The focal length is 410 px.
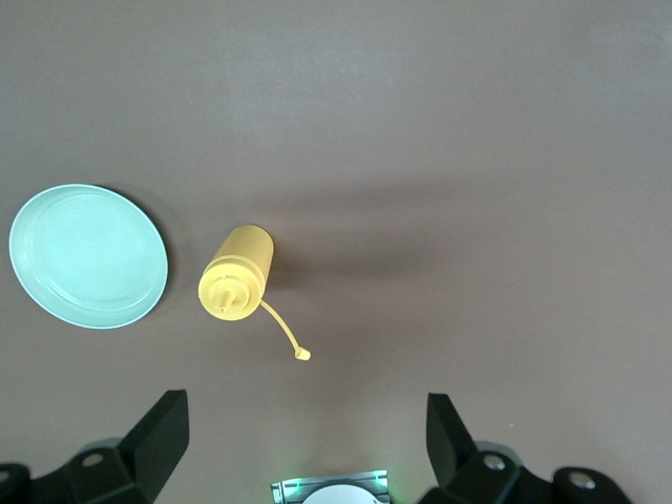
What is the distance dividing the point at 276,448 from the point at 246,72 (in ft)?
1.865

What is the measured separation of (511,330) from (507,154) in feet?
0.868

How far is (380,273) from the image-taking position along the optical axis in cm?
57.9

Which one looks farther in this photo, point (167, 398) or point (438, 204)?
point (438, 204)

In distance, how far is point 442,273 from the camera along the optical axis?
584 millimetres

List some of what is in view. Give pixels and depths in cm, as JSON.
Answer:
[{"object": "yellow squeeze bottle", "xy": [236, 275], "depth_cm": 39.5}, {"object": "mint-green plate", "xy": [89, 255], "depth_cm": 54.4}]

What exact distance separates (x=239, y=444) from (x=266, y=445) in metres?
0.043

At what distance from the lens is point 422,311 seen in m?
0.601

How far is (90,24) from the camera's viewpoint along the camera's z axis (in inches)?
18.39

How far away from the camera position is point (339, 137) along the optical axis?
51.9cm

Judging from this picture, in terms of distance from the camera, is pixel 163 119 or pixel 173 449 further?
pixel 163 119

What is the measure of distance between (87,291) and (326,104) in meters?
0.412

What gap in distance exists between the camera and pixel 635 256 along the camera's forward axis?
1.936 feet

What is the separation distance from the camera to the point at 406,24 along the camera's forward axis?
48.2 cm

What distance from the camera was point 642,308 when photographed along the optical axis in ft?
2.026

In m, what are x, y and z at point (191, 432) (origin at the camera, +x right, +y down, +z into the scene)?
(-0.236, 0.286, 0.647)

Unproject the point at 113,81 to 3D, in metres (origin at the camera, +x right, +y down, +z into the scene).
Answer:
(-0.271, -0.208, 0.486)

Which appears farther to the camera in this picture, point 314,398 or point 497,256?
point 314,398
